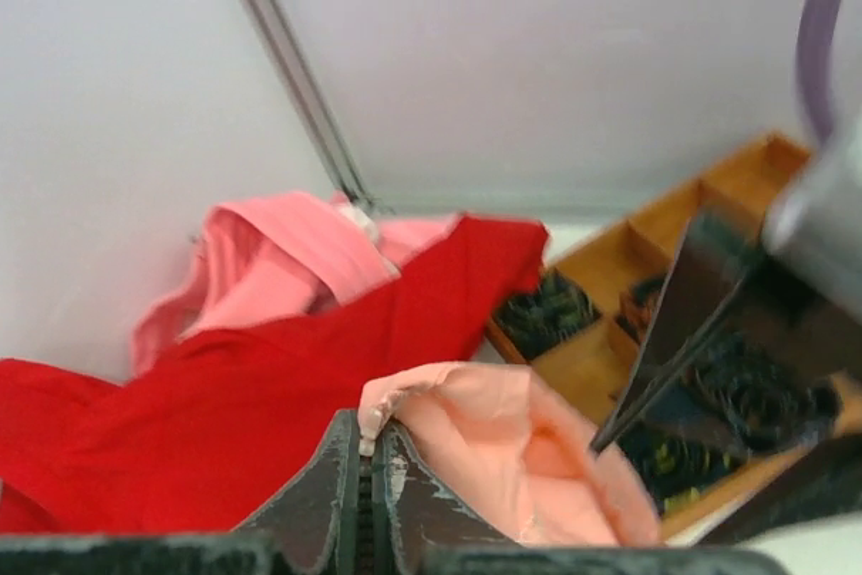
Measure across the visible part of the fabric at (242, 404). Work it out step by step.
Real size ≈ 36.6 cm
Edge pixels: (2, 479), (482, 331)
Apparent size = sqrt((482 - 2)^2 + (479 - 331)^2) = 502 px
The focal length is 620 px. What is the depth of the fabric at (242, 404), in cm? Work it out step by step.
Depth = focal length * real size / apparent size = 620 * 36.6 / 502 = 45.2 cm
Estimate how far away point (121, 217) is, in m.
0.552
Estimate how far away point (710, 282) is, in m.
0.181
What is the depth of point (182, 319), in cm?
54.3
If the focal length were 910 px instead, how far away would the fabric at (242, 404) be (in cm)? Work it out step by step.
Depth = focal length * real size / apparent size = 910 * 36.6 / 502 = 66.3 cm
